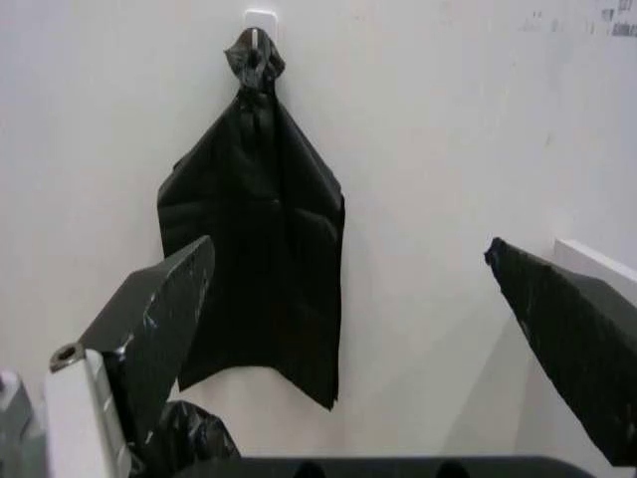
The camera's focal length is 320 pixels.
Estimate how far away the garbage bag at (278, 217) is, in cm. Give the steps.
Actual span ~ 27.3 cm
Opposite edges: (158, 213), (344, 220)
Span in pixels = sqrt((344 - 158)**2 + (220 - 213)**2) = 186 px
Distance = focal length * actual span / span in pixels = 320 * 27.3 / 186 = 47.0 cm
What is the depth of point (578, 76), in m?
0.481
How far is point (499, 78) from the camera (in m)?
0.486
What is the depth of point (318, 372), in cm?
52.3
